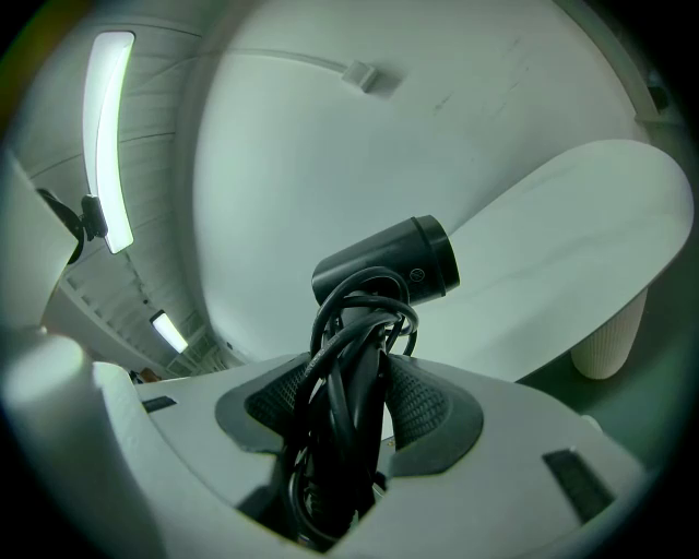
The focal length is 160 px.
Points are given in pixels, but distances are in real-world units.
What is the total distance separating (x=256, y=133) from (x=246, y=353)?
10.184ft

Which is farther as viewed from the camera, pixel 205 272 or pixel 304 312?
pixel 205 272

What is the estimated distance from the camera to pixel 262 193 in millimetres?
708

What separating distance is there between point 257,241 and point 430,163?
94.4cm

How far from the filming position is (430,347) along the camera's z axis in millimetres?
333

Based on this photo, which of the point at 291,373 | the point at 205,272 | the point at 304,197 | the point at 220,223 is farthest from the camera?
the point at 205,272

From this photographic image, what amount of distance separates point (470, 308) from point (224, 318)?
2.546 metres

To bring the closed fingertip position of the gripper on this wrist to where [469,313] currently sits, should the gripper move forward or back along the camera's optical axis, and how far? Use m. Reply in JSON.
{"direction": "forward", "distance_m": 0.188}

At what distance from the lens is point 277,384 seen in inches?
2.79

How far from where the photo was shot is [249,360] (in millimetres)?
2754

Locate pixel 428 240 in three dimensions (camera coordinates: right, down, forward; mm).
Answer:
(62, -27, 118)

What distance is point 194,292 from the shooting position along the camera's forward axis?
6.155 feet

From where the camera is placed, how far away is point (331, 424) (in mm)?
75

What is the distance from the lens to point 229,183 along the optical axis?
73.2 cm

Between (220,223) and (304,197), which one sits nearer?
(304,197)

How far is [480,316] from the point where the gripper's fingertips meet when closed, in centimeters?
30.9

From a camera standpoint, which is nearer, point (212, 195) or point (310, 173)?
point (310, 173)

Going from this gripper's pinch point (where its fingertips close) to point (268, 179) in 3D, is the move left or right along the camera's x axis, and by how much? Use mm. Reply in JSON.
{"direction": "left", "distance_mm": 367}

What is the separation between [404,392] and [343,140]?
2.257ft

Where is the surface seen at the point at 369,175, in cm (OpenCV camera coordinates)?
(7.6, -36.3, 53.5)

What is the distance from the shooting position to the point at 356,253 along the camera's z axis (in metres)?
0.134

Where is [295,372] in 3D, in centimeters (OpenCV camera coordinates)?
(-3.2, 5.9, 8.9)

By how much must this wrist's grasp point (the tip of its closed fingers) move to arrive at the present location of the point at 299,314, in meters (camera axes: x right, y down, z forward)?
(-0.348, 0.229, 1.048)

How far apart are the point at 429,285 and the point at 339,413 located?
10.8 cm

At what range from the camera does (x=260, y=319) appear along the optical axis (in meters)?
1.441

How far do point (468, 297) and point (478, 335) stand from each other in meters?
0.105

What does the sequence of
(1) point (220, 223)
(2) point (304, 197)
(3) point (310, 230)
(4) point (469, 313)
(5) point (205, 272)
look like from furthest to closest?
(5) point (205, 272) > (1) point (220, 223) > (3) point (310, 230) > (2) point (304, 197) > (4) point (469, 313)
